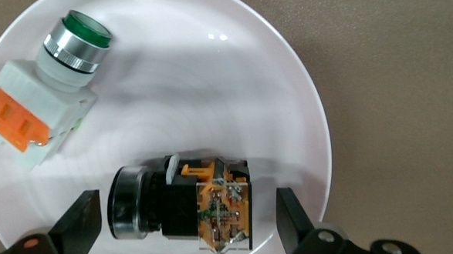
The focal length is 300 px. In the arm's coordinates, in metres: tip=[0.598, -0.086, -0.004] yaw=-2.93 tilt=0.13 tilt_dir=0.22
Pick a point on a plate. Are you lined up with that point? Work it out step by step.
Plate: pixel (198, 78)
Spot straight below the gripper: (188, 194)
Gap right in the picture: about 0.008 m
Gap up in the picture: about 0.064 m
Picture right, in the arm's axes = (cos(yaw), sin(yaw)) = (cos(-2.93), sin(-2.93)) = (-0.978, -0.210)
Picture up, in the arm's axes = (-sin(yaw), cos(yaw)) = (0.210, -0.978)
Move = gap right * picture right + gap up * picture up = 0.008 * (-0.978, -0.210) + 0.064 * (0.210, -0.978) = (0.006, -0.064) m
New position = tip + move = (0.598, -0.086) + (0.006, -0.064) = (0.604, -0.150) m
Length of the move = sqrt(0.006^2 + (-0.064)^2) = 0.064 m
Lined up (within 0.02 m)? 0.064 >= 0.02, so no
